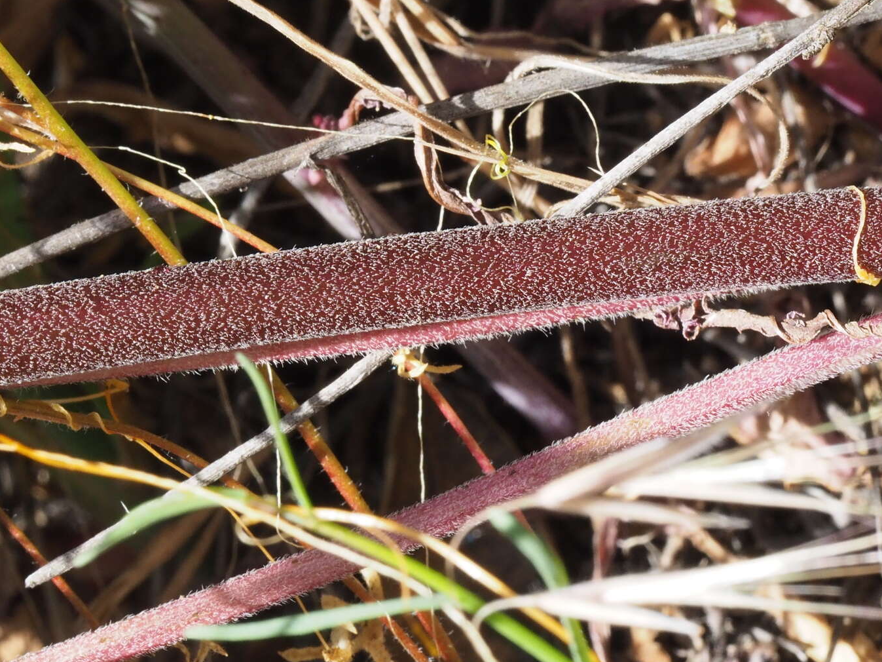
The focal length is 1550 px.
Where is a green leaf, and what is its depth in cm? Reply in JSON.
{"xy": [315, 619], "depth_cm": 11.7}
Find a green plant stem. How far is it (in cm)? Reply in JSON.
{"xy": [277, 429], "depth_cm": 11.2}
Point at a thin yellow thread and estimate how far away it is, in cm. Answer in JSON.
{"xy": [858, 245], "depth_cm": 13.1}
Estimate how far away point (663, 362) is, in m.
0.185
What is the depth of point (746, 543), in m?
0.179
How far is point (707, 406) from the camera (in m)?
0.140
